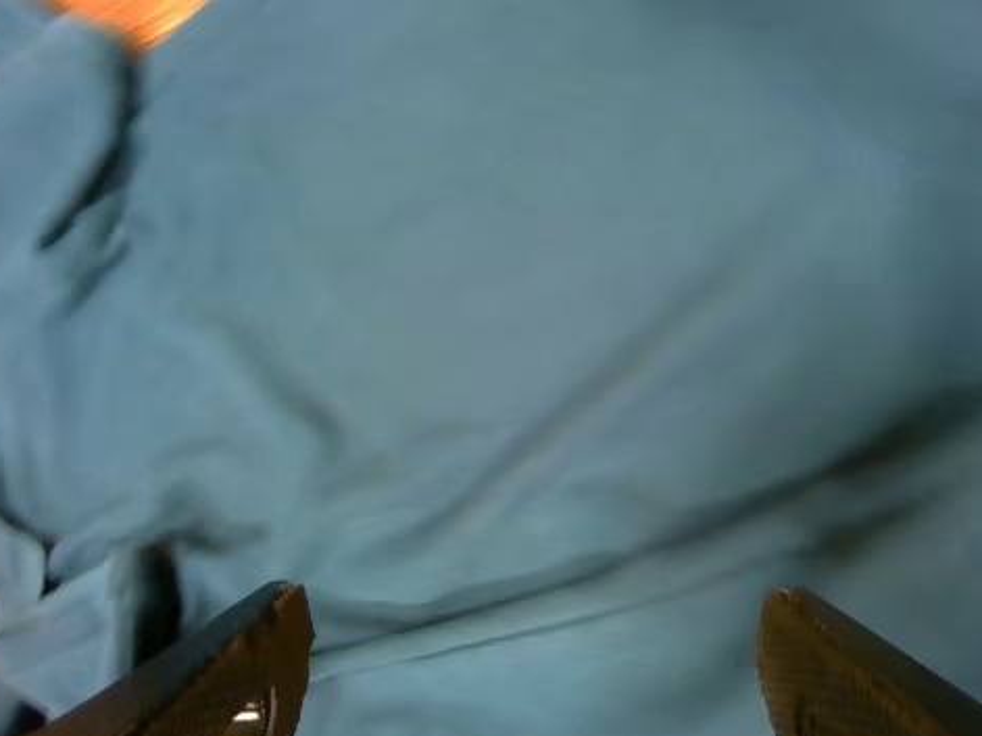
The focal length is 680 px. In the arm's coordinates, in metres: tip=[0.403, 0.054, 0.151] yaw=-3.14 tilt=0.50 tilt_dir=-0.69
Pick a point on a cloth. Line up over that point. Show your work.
Cloth: at (549, 322)
Spot straight below the gripper: (705, 424)
Offset right in the image ≈ -0.060 m
Offset up in the image ≈ 0.035 m
Image right, in the arm's axes = (cos(yaw), sin(yaw)) = (cos(-3.14), sin(-3.14)) = (-1.000, -0.002)
Image up, in the arm's axes = (-sin(yaw), cos(yaw)) = (0.002, -1.000)
Move = offset right · image right + offset up · image up = -0.060 · (-1.000, -0.002) + 0.035 · (0.002, -1.000) = (0.060, -0.035) m
Target = tip + move = (0.403, 0.054) + (0.060, -0.035) = (0.463, 0.019) m
Distance to move = √(0.060² + (-0.035)²) = 0.069 m
Lined up already (within 0.02 m)? 0.069 ≥ 0.02, so no
